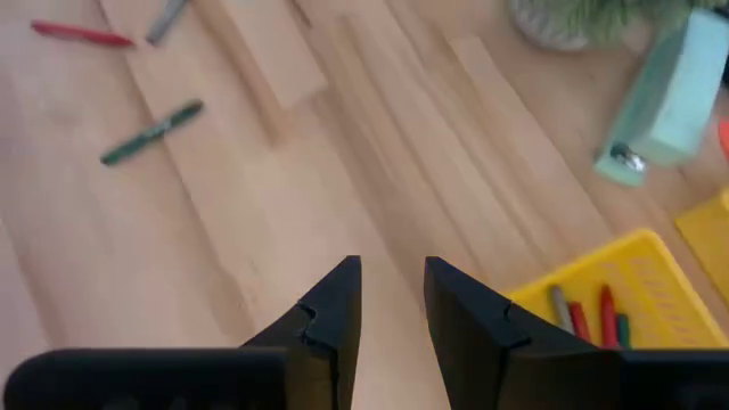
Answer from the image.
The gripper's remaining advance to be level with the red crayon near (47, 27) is 24.4cm.
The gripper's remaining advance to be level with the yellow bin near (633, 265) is 9.8cm.
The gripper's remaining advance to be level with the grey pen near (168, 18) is 24.3cm.
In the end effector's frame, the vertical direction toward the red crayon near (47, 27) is up.
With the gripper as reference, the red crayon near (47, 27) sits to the left.
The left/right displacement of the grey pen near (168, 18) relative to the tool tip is 17.2cm to the left.
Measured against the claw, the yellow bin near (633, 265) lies right.
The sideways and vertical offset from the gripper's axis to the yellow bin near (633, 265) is 15.2cm to the right and 5.5cm down.
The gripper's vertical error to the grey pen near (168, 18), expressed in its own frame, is 9.5cm up.
